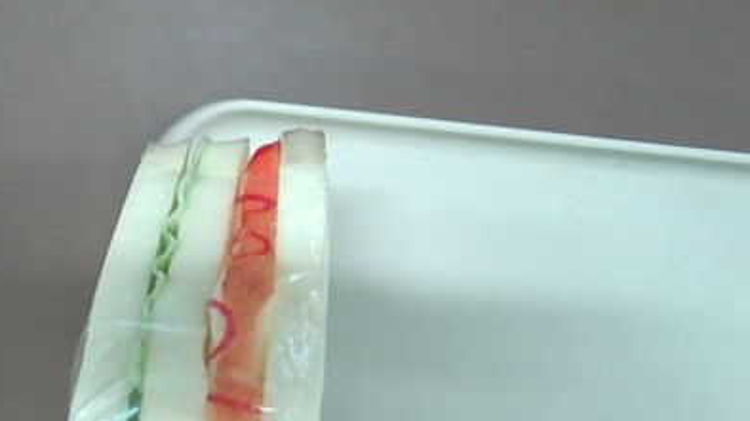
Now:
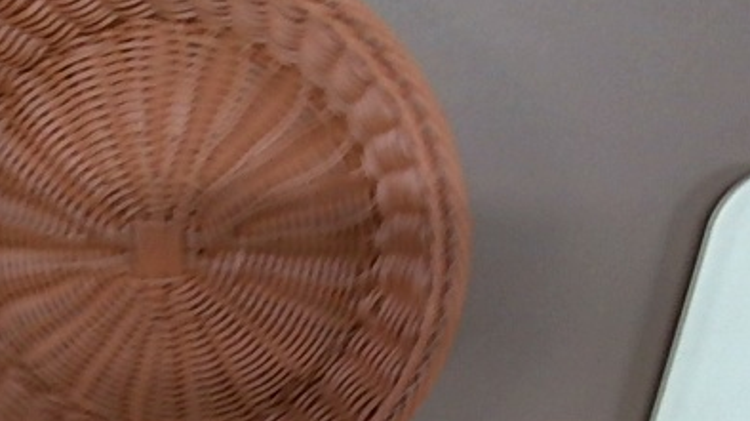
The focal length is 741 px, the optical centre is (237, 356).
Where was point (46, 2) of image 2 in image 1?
out of view
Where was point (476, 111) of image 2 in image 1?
out of view
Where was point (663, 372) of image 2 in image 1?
hidden
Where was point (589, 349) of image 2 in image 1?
[50, 379]
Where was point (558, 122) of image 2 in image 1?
out of view
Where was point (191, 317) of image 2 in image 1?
out of view
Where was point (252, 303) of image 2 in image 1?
out of view
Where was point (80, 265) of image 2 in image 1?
out of view
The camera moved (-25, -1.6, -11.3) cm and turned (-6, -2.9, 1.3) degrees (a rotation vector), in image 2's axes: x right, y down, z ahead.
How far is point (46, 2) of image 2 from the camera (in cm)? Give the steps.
Same point in image 1: out of view, so can't triangulate
Depth by eye ~ 32.7 cm
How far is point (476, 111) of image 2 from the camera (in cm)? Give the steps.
Same point in image 1: out of view, so can't triangulate
Depth by eye ~ 36.4 cm
